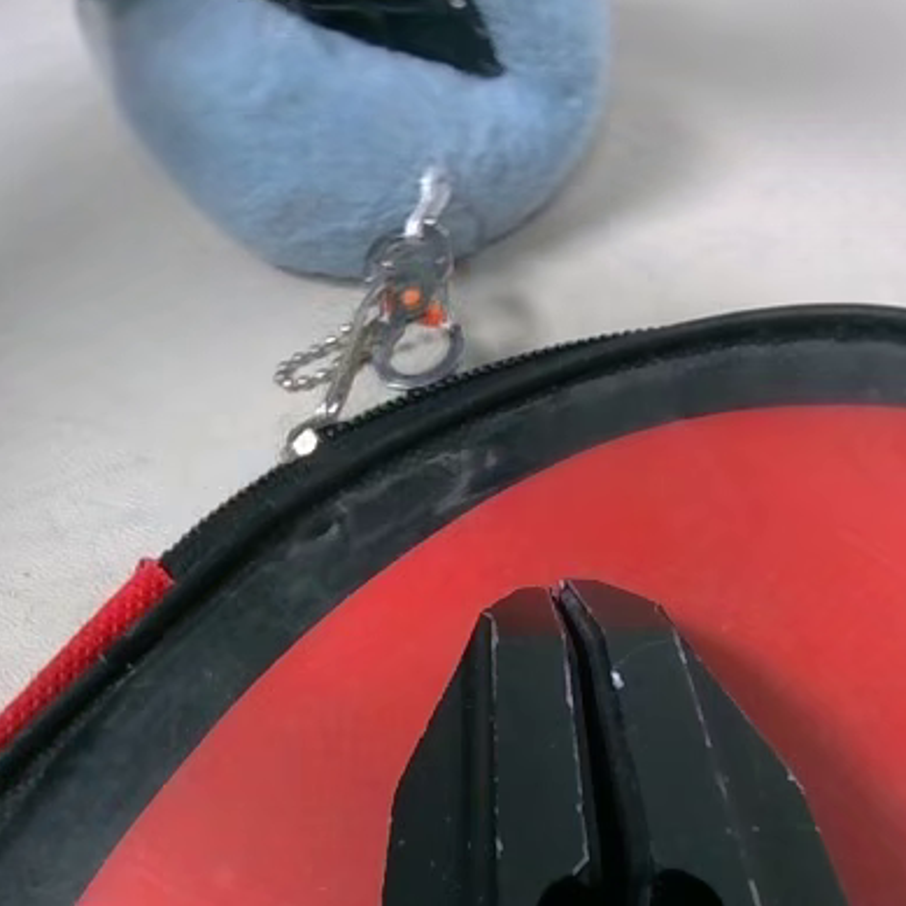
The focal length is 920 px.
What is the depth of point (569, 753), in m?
0.07
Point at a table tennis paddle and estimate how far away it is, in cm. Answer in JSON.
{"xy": [832, 643], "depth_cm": 10.4}
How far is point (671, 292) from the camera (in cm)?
16.2
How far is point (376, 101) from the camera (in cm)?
14.3
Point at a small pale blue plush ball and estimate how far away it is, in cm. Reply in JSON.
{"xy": [345, 105], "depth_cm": 14.3}
